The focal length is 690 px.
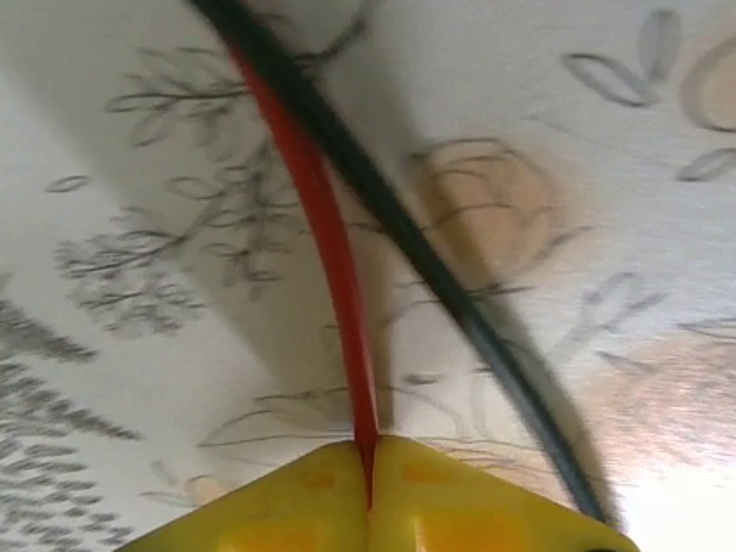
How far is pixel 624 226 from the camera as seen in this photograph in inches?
2.49

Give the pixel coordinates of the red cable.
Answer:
[303, 149]

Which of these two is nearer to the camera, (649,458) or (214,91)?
(214,91)

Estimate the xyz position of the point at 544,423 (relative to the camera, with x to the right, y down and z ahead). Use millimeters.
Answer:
(21, 18, 83)

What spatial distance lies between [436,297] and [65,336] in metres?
0.054

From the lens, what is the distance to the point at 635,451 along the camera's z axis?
0.085m

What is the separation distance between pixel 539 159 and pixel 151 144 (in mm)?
38

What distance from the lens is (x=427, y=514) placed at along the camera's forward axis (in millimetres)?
73

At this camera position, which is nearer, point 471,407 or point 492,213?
point 492,213

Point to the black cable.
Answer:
(381, 193)

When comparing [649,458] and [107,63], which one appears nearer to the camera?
[107,63]

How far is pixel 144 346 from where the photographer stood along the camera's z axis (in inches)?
3.62

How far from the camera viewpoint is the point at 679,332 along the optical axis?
7.1 cm

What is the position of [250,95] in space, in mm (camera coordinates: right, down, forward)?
(-11, -17, 61)

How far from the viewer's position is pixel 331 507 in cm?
7.5

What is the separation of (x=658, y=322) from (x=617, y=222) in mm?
14

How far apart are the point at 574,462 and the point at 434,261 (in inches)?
1.42

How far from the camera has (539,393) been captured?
82mm

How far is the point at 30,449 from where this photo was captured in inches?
4.71
